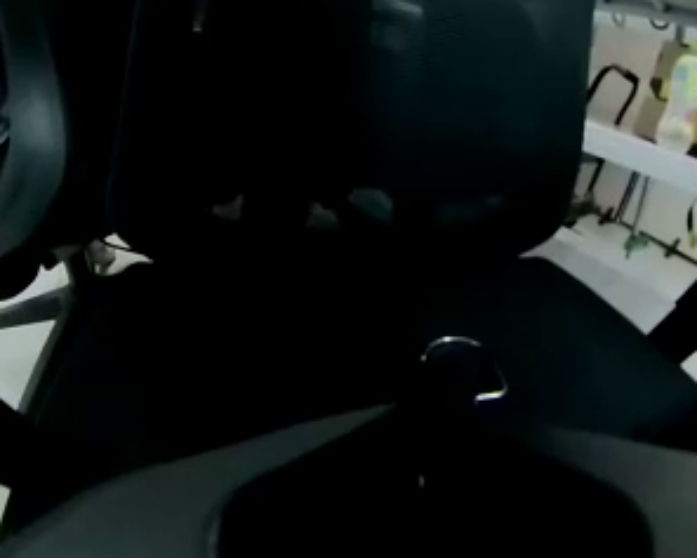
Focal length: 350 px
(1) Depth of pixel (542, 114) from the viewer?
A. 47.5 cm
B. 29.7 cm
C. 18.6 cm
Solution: B. 29.7 cm
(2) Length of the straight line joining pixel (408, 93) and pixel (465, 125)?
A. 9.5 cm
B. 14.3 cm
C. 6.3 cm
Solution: C. 6.3 cm
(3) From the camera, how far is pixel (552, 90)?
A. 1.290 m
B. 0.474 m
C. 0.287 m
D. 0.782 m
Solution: C. 0.287 m
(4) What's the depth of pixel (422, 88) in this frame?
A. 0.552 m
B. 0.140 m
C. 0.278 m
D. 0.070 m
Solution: C. 0.278 m
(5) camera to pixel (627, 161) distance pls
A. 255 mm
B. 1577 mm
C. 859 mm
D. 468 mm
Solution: D. 468 mm
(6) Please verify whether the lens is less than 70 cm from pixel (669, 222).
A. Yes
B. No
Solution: B. No
